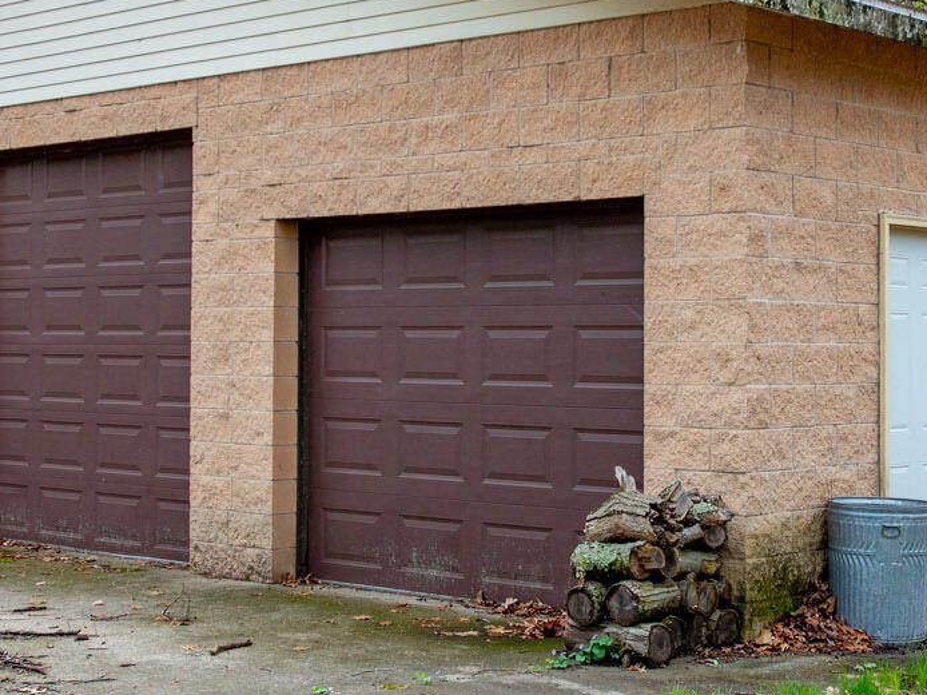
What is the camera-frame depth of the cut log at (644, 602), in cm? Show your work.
Opposite edges: (604, 604), (683, 603)
Actual span across the view ~ 36.8 cm
Span in pixels = sqrt((683 - 604)**2 + (604 - 603)**2) = 79 px
Focal length ~ 1710 px
Depth = focal length * actual span / span in pixels = 1710 * 36.8 / 79 = 796.6 cm
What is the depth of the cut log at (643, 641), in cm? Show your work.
Opposite edges: (601, 634), (683, 625)
Actual span across the view ~ 38.0 cm
Span in pixels = sqrt((683 - 601)**2 + (634 - 625)**2) = 82 px
Depth = focal length * actual span / span in pixels = 1710 * 38.0 / 82 = 792.4 cm
